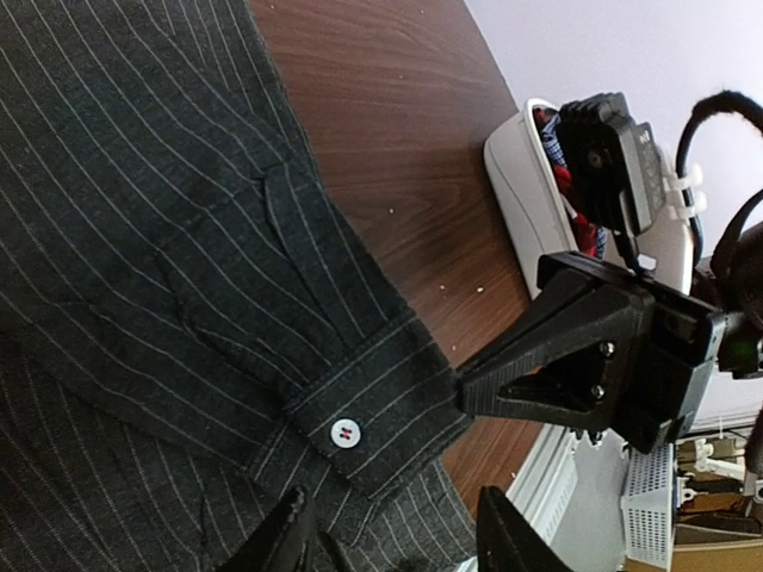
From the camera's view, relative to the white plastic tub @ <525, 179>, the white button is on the left.
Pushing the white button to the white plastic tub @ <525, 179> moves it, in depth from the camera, farther
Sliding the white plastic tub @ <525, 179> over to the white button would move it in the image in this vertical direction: down.
